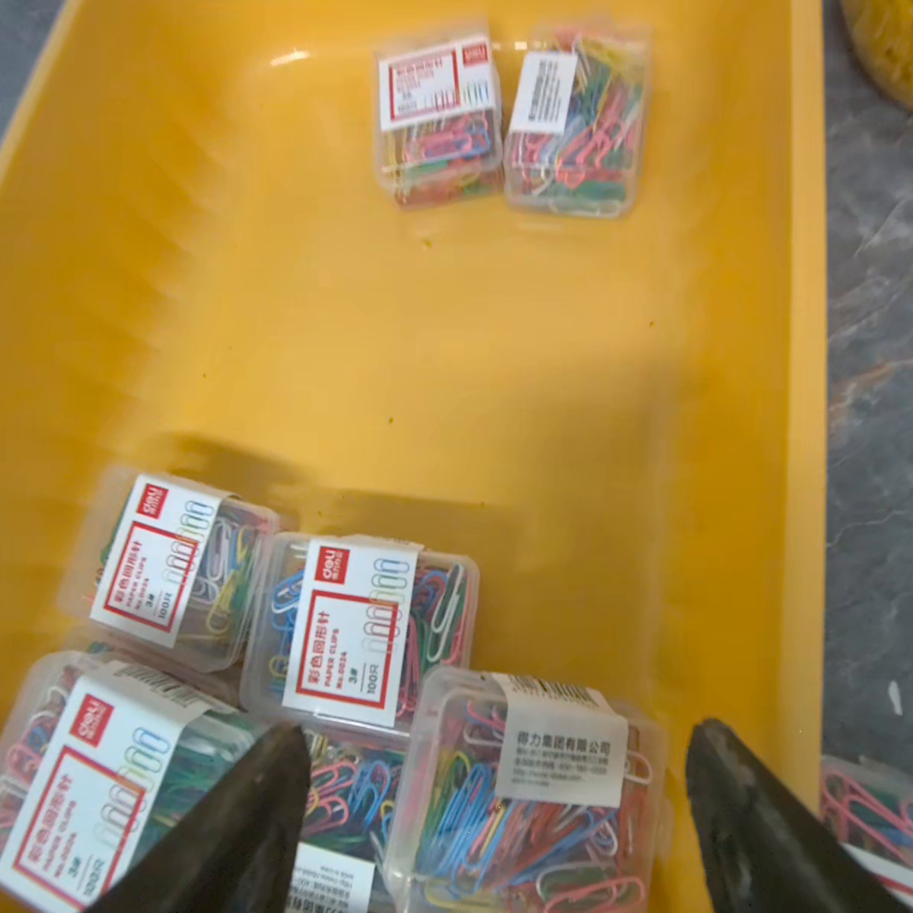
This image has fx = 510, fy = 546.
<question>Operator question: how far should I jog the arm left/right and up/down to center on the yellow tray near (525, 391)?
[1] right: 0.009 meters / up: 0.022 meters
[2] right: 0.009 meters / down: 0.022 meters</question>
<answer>1</answer>
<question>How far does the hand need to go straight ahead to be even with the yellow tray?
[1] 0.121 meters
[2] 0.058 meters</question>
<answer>1</answer>
